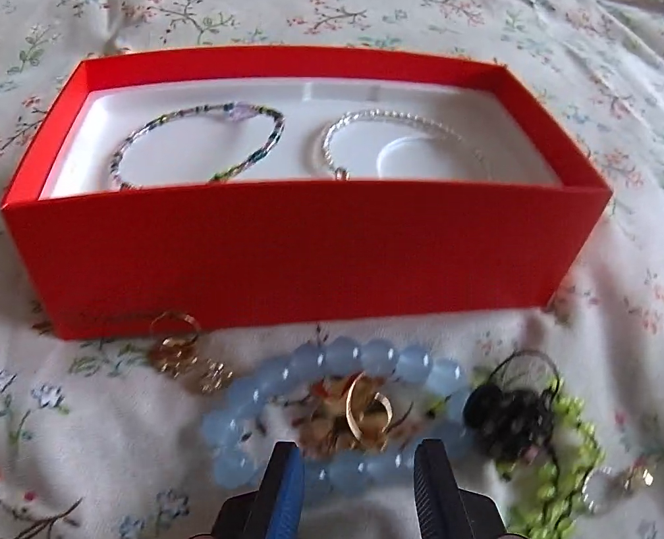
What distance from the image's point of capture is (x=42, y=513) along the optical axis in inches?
4.07

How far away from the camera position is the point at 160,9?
0.289 meters

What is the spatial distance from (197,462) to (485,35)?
35.0 cm

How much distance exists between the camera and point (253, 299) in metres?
0.145

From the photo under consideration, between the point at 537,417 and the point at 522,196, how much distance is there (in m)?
0.066

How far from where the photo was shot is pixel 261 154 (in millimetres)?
158

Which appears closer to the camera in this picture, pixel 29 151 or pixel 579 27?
pixel 29 151

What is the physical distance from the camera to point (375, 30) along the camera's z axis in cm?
31.2

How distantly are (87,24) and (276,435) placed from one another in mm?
313

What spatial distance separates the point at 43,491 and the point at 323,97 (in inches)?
6.69

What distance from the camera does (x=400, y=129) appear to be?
182 mm

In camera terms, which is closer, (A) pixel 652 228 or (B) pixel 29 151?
(B) pixel 29 151

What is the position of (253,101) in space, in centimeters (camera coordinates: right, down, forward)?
(-3.1, -6.6, 17.8)

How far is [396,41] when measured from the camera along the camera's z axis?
30.1 centimetres

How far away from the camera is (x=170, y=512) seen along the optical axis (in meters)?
0.115

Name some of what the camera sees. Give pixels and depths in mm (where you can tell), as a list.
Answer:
- gold rings [367, 413]
- blue bead bracelet [259, 407]
- red box [298, 268]: 139 mm

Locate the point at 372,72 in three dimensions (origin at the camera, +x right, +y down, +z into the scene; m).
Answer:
(0.016, -0.083, 0.190)

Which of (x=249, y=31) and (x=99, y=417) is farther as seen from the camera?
(x=249, y=31)
